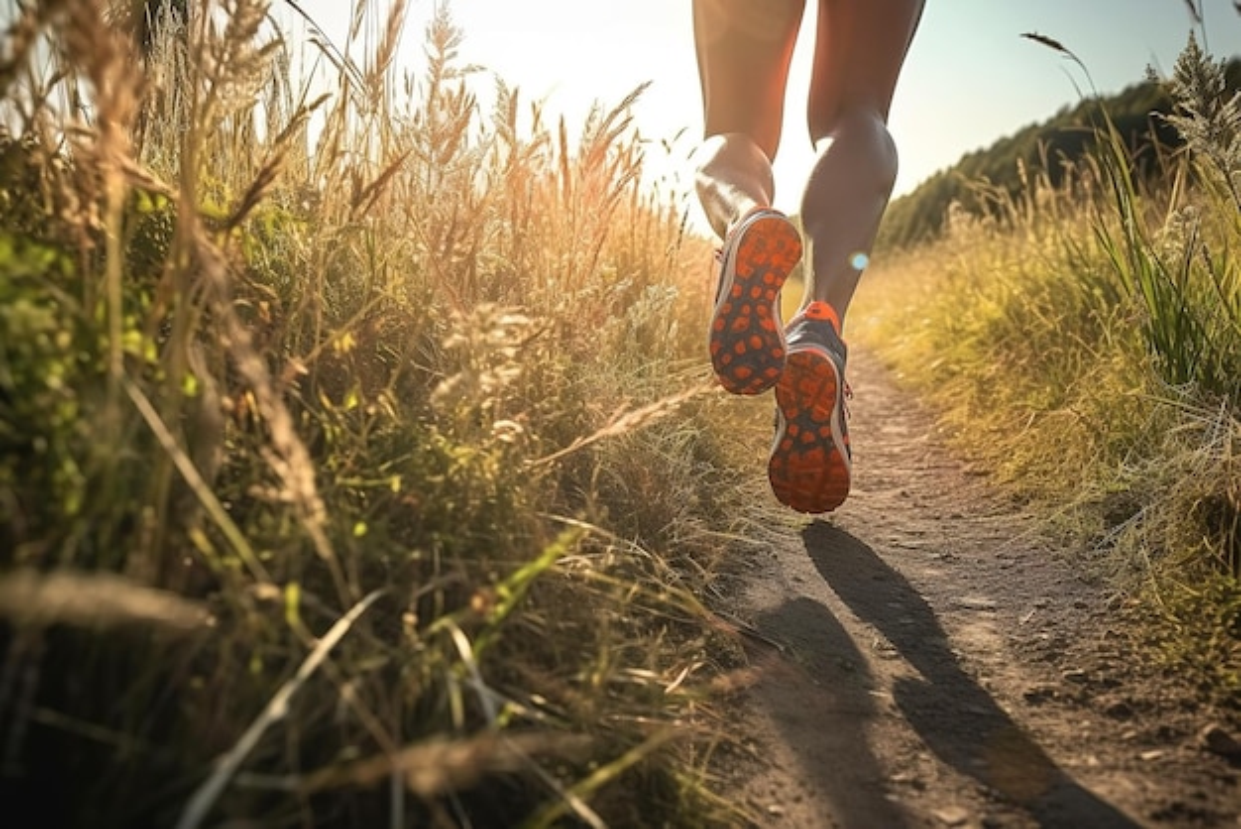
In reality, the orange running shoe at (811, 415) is 0.09 m wide.
